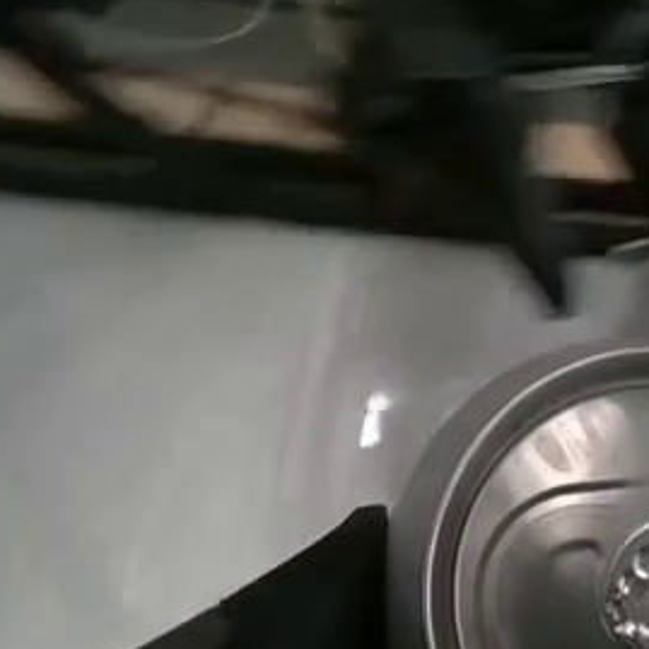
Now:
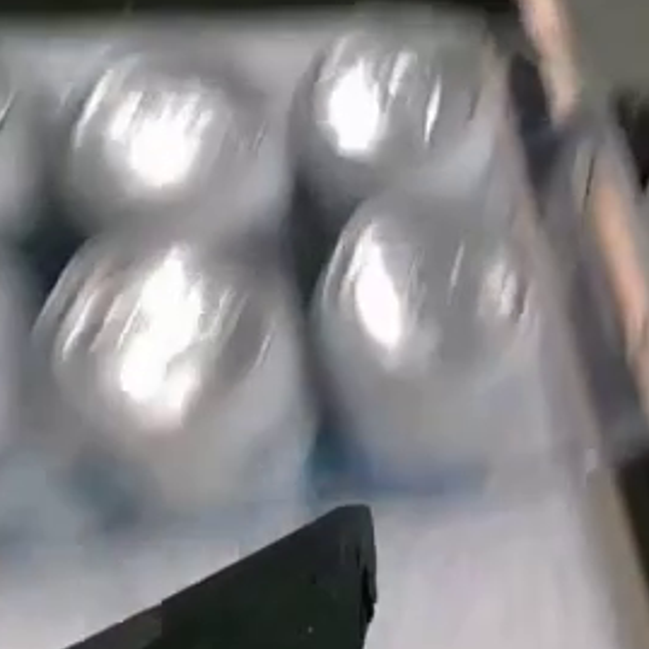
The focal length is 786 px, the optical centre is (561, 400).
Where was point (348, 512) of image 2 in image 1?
on the gripper
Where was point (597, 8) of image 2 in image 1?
out of view
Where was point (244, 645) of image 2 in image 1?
on the gripper
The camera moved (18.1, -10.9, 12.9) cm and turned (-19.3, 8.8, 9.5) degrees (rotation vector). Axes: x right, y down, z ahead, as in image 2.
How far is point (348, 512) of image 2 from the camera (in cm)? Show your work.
Match in image 1: it moves with the camera, so can't triangulate
Depth ~ 10.1 cm
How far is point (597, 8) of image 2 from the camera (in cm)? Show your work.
Match in image 1: out of view, so can't triangulate
Depth ~ 179.4 cm
